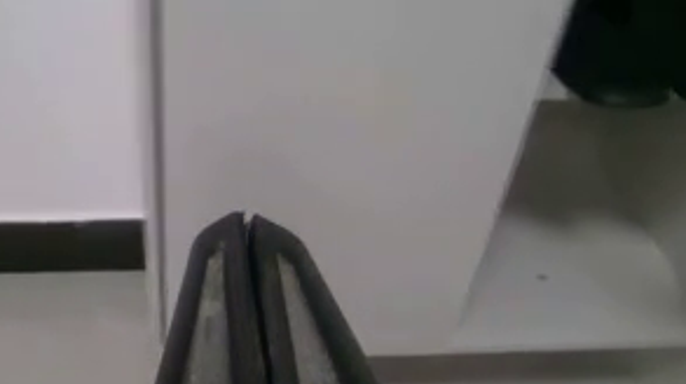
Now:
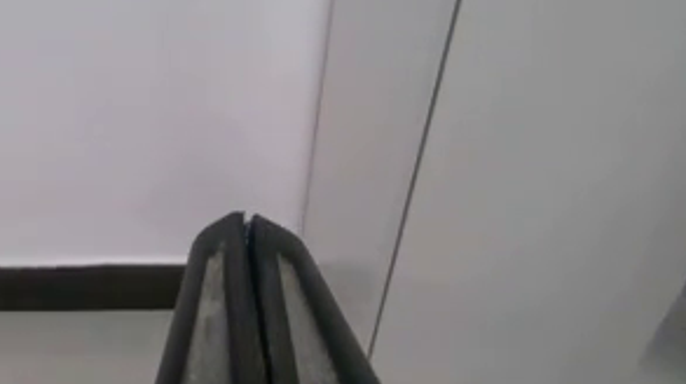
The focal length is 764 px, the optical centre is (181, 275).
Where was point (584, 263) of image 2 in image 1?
[374, 185]
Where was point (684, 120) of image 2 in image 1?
[448, 9]
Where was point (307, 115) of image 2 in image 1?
[131, 52]
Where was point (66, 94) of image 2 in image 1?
out of view
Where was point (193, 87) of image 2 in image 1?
[2, 22]
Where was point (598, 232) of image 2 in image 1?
[381, 148]
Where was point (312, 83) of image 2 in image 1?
[130, 15]
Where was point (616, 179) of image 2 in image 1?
[386, 82]
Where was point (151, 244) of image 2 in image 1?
out of view
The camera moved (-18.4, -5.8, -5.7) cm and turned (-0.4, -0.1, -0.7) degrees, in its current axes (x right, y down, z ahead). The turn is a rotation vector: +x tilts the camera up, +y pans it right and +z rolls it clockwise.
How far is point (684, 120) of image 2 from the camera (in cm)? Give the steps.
Match in image 1: (448, 9)
Lens distortion: too large to triangulate
Depth by eye ≈ 52.8 cm
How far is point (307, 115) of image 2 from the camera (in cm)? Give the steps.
Match in image 1: (131, 52)
Lens distortion: small
With the camera's turn undone = (131, 52) rotated by (0.4, 0.1, 0.7) degrees = (135, 46)
Parallax in x = 135 - 307 = -172 px
Pixels from centre = 135 - 181 = -46 px
Depth = (focal length · move right - pixels from centre · move ahead) / parallax = (764 · (-18.4) - (-46) · (-5.7)) / (-172) = (-14057.6 - 262.2) / (-172) = -14319.8 / (-172) = 83.3 cm
